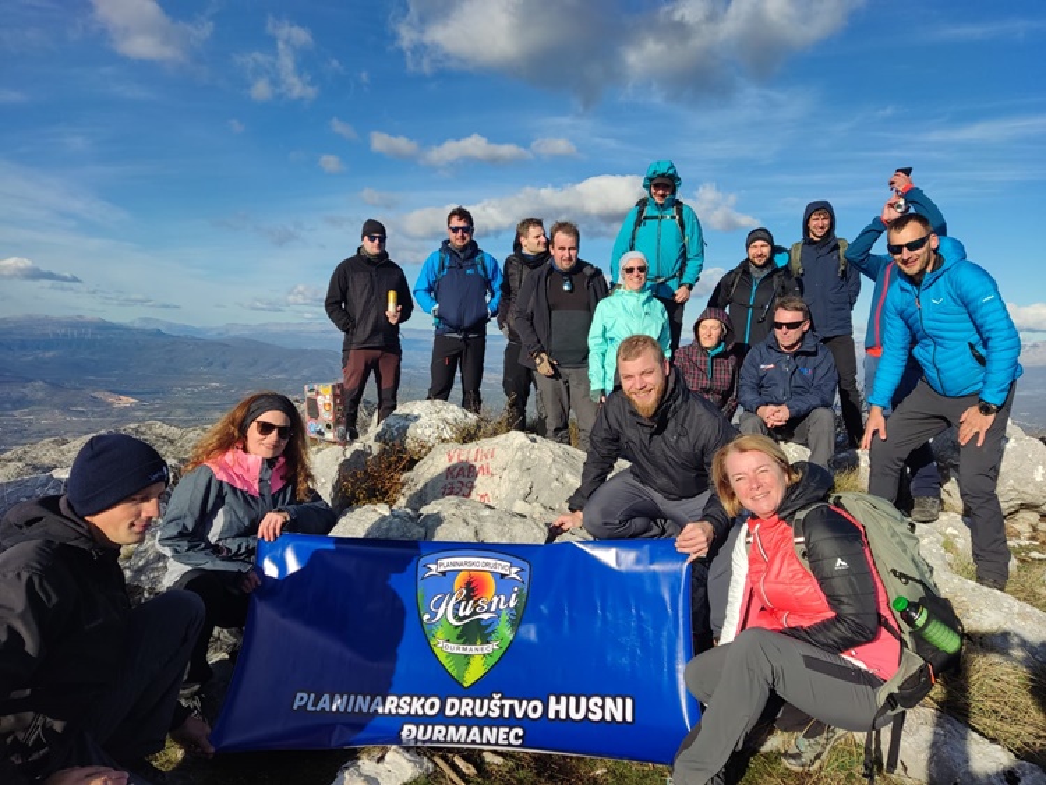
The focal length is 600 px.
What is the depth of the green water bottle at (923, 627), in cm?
312.3
